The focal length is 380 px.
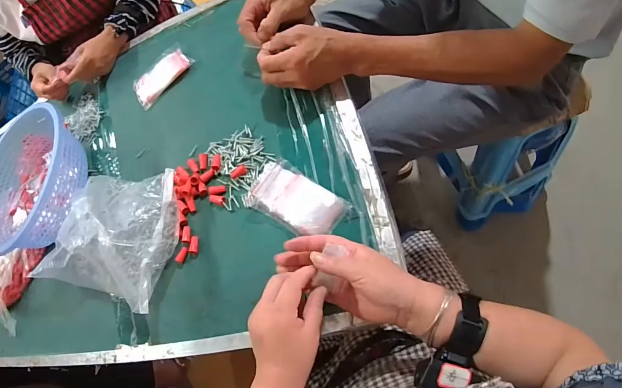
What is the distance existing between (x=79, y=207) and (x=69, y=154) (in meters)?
0.171

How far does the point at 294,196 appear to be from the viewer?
1.503 ft

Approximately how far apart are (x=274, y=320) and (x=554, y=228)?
1078 mm

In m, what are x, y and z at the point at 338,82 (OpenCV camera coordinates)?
(0.043, -0.157, 0.519)

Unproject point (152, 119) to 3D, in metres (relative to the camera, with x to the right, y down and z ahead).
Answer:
(-0.256, -0.128, 0.578)

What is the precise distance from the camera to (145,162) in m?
0.553

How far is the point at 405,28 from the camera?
2.266 feet

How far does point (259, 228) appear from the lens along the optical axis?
18.40 inches

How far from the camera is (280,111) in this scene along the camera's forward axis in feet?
1.702

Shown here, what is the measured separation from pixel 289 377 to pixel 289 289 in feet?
0.290

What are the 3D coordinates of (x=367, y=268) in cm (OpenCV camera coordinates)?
(5.8, 7.3, 36.7)

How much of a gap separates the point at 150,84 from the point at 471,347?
60.5cm

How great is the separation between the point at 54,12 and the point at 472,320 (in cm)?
90.1

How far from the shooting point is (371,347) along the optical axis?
0.533 metres

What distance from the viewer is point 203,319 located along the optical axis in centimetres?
45.3

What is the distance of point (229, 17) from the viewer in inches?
23.49

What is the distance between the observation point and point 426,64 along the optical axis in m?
0.441
